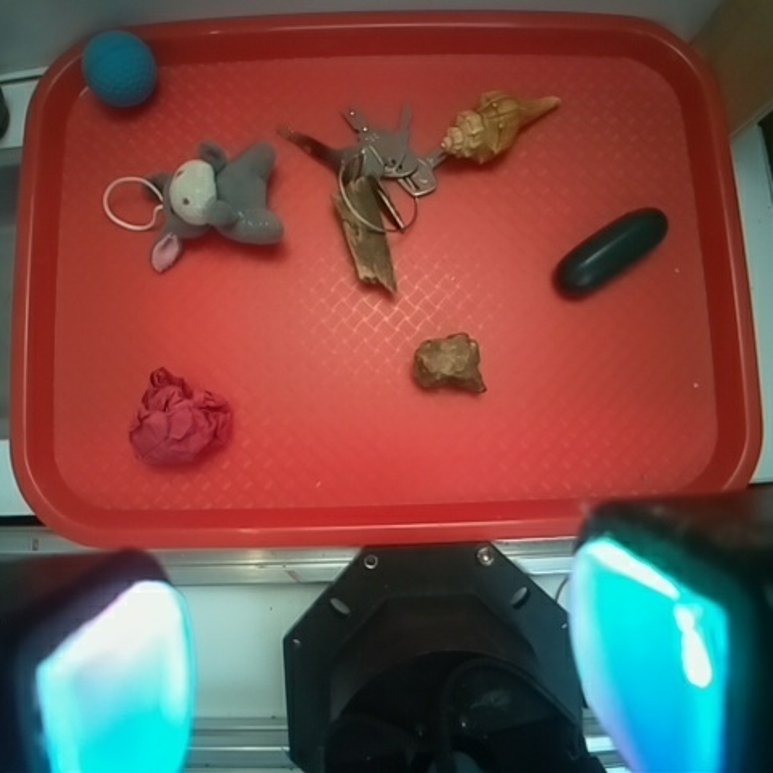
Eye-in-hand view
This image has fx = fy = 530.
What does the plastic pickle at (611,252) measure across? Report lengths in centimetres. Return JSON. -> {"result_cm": 2.8}
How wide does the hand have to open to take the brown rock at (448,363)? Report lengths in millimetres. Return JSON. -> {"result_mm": 37}
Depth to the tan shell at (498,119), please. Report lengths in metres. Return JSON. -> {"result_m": 0.311}
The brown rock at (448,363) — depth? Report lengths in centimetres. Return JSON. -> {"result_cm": 29.7}
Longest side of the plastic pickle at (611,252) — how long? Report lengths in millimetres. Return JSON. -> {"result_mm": 78}
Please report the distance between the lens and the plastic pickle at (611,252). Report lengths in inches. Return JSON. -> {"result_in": 12.0}
